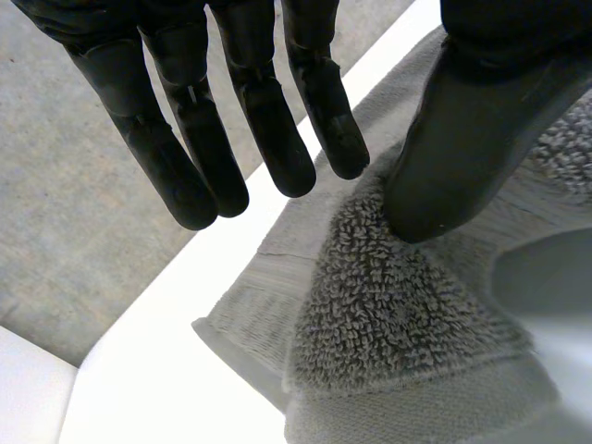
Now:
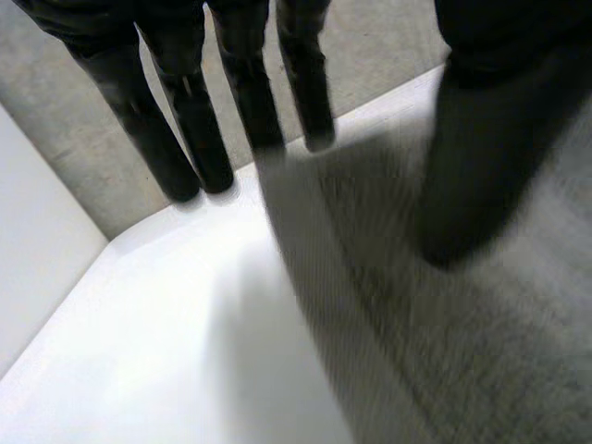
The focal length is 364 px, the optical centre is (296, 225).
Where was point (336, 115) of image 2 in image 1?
hidden
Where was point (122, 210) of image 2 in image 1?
[80, 336]
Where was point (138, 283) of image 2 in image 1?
[123, 389]
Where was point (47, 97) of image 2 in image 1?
out of view
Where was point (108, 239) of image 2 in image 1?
[76, 366]
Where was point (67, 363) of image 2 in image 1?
out of view
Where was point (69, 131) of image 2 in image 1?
[11, 289]
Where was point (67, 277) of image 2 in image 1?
[56, 413]
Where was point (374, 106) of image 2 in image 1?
[256, 178]
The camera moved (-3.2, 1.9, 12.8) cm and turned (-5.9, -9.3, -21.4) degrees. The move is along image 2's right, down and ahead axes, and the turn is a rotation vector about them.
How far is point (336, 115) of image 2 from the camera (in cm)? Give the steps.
In image 1: hidden, so can't triangulate
Depth by eye ≈ 55.9 cm
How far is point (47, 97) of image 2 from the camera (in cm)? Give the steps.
In image 1: out of view, so can't triangulate
Depth by eye ≈ 49.2 cm
